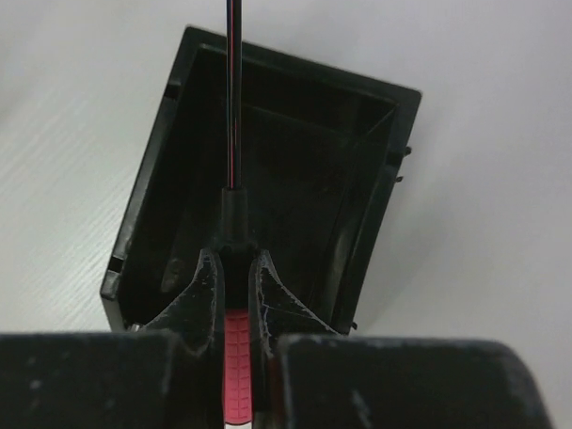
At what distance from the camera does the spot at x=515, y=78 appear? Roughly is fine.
28 cm
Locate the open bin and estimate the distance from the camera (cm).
x=167, y=174, 21 cm
